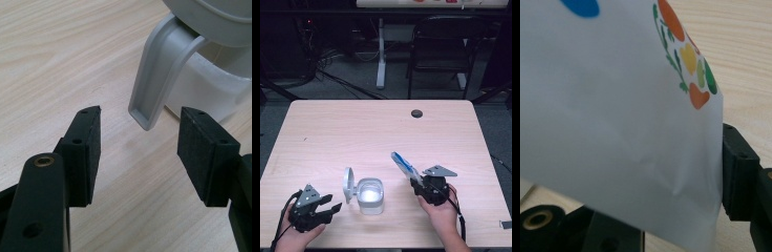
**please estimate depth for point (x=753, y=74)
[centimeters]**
~18.5 cm

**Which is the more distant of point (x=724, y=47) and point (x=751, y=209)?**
Point (x=724, y=47)

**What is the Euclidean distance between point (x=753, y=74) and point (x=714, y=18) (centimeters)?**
~9.3 cm

